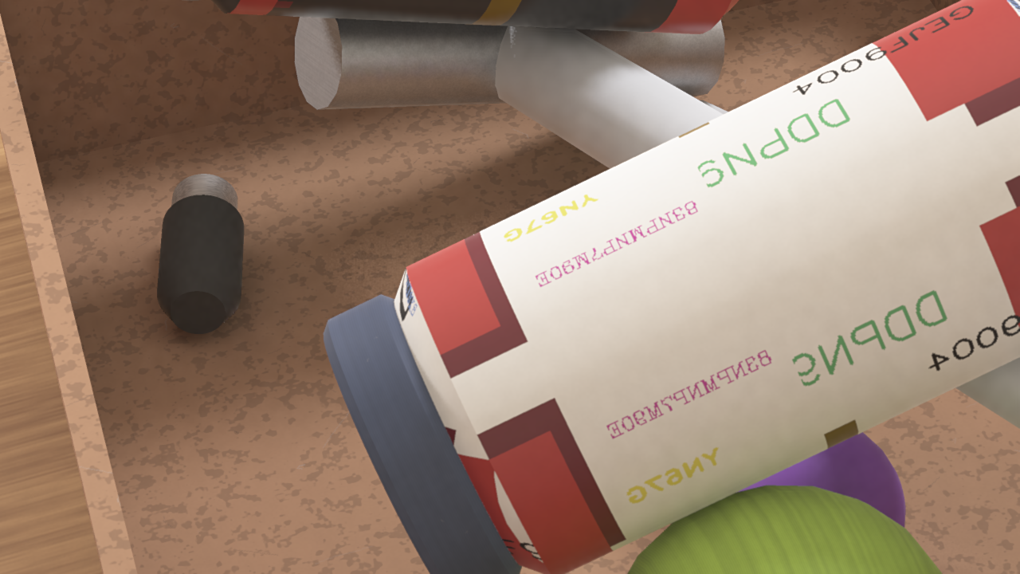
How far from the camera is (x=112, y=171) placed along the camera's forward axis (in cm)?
82.9

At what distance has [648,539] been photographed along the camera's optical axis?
700 millimetres

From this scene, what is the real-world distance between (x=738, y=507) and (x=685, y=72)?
230 millimetres

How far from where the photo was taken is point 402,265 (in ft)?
2.580

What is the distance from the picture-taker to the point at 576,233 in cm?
58.4

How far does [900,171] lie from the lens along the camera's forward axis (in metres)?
0.573

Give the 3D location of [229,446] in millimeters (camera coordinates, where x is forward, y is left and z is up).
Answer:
(737, 66, -38)

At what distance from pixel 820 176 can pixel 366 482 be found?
18.5 centimetres

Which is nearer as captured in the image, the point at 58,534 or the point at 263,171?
the point at 58,534

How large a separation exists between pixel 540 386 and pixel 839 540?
6.5 cm

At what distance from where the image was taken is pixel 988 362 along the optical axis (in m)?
0.592

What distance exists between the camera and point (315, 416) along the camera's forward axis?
74.3 centimetres

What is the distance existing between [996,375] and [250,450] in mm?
201

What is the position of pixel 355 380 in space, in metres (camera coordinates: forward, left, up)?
(0.583, 0.029, -0.017)

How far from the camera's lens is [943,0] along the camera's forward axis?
33.36 inches

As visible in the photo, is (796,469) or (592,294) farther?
(796,469)
